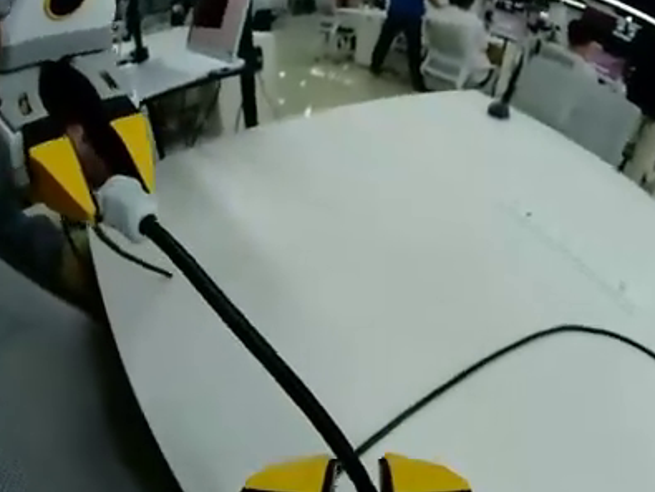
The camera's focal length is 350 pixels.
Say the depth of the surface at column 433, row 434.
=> In this image, the depth of the surface at column 433, row 434 is roughly 265 mm.
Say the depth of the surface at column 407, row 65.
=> In this image, the depth of the surface at column 407, row 65 is roughly 3496 mm.
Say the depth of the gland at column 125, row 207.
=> In this image, the depth of the gland at column 125, row 207 is roughly 120 mm.
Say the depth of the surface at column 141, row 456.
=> In this image, the depth of the surface at column 141, row 456 is roughly 255 mm.
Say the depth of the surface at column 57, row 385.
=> In this image, the depth of the surface at column 57, row 385 is roughly 233 mm.
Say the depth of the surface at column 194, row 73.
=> In this image, the depth of the surface at column 194, row 73 is roughly 554 mm.
